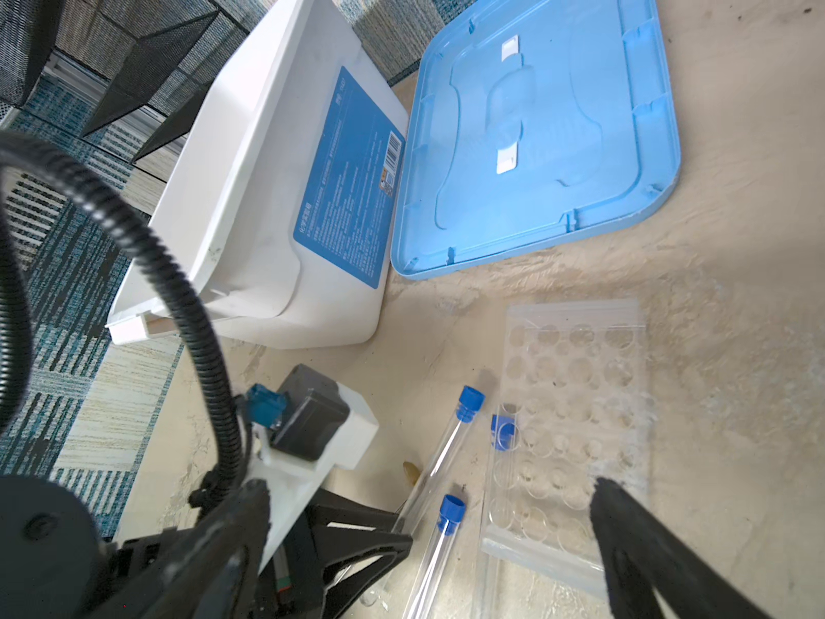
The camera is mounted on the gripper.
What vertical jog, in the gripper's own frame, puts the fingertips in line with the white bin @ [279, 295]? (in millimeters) Down by 25mm
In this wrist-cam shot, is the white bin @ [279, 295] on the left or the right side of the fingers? Left
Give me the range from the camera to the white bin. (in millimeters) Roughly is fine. About 263mm
